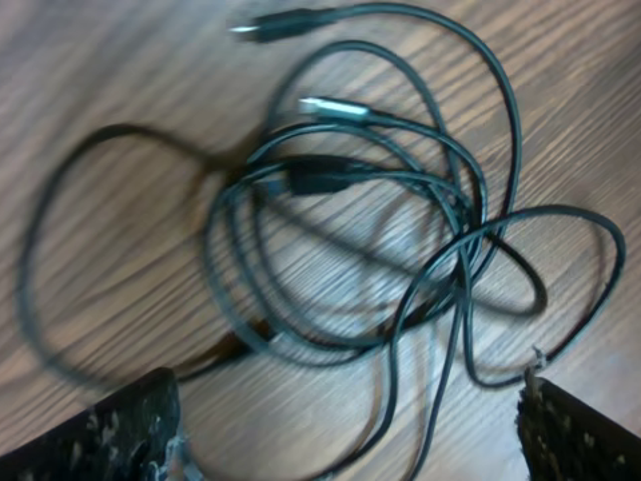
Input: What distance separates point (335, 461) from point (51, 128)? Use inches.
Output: Approx. 9.4 inches
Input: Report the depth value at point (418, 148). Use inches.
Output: Approx. 8.4 inches
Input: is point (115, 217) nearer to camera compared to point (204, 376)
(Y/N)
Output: Y
